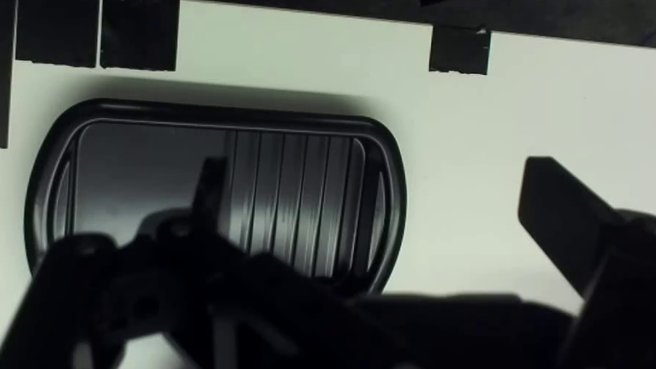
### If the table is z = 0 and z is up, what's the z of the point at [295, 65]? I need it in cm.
~0.0 centimeters

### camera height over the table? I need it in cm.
~38.2 centimeters

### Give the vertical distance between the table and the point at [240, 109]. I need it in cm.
~1.8 centimeters

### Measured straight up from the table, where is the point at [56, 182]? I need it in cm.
~2.8 centimeters

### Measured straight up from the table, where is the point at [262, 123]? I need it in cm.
~2.0 centimeters

